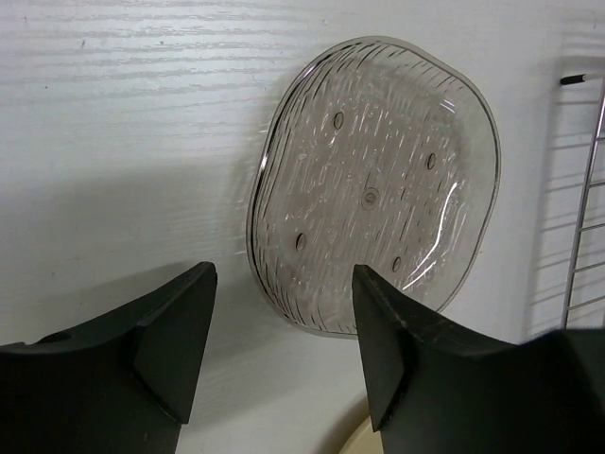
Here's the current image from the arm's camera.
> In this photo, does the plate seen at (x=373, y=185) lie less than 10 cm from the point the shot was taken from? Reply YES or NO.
NO.
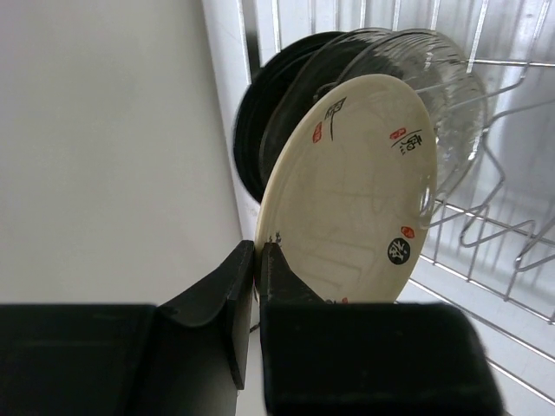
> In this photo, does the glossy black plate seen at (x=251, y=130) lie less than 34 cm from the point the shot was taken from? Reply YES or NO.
YES.
